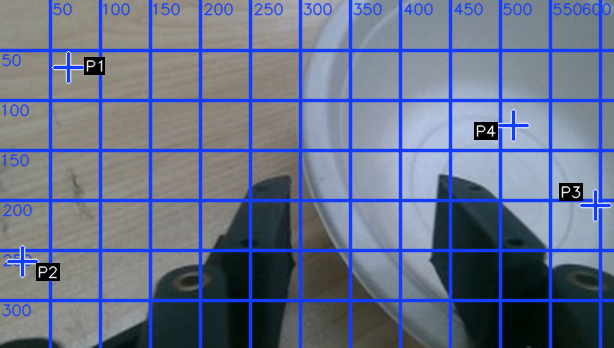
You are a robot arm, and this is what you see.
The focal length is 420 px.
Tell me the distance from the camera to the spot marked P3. 14.9 centimetres
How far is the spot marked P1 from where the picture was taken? 15.9 centimetres
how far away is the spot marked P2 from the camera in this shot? 12.4 centimetres
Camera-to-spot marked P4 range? 16.4 centimetres
